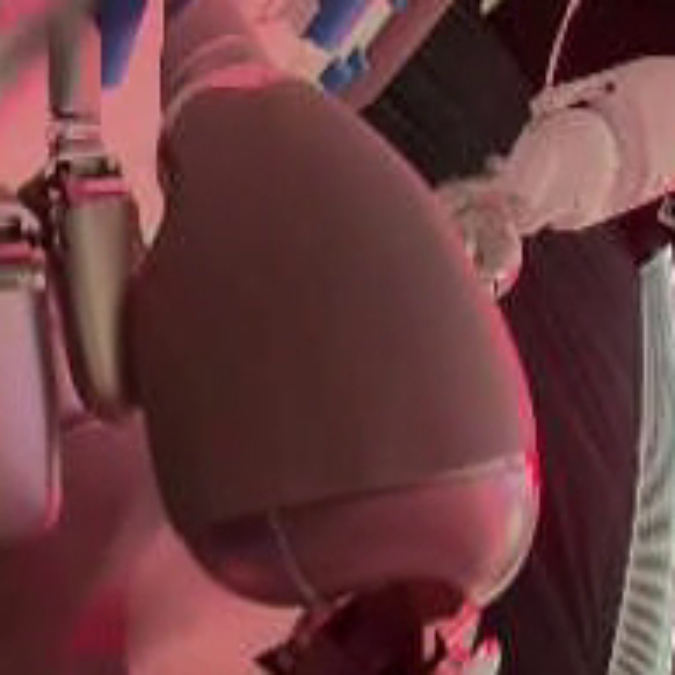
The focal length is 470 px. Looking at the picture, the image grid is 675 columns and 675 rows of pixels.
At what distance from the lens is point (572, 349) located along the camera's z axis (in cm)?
198.2

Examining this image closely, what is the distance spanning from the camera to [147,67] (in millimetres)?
154

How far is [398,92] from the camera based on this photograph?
1.664 metres

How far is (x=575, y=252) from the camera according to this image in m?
2.326

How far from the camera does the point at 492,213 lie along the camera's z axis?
1.436 feet

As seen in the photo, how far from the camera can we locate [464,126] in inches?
75.57

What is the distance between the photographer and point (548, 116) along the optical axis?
0.432 metres

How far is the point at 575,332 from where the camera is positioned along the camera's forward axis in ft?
6.732
